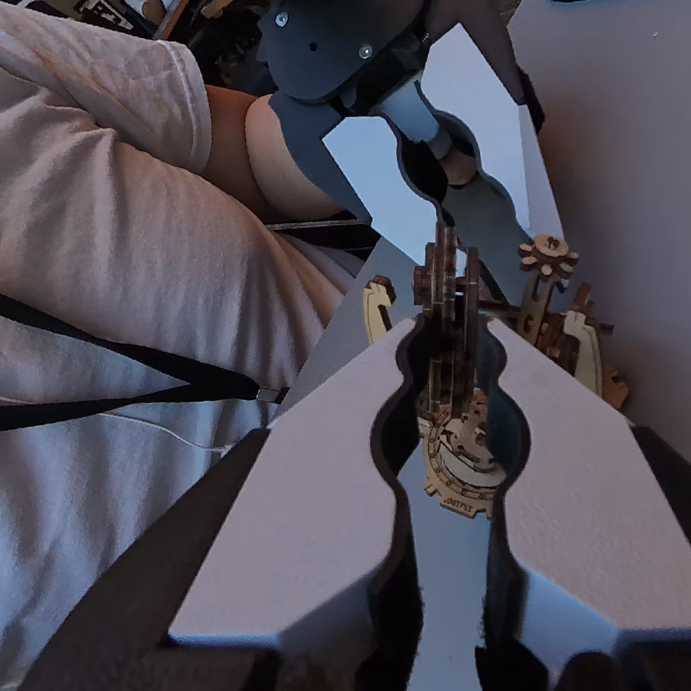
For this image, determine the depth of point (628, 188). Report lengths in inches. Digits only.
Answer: 8.1
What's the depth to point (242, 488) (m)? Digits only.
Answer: 0.087
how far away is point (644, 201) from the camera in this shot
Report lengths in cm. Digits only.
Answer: 19.7
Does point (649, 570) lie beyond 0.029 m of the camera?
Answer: Yep.
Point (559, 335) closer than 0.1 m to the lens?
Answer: Nope.
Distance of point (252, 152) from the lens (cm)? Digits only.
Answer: 47.0
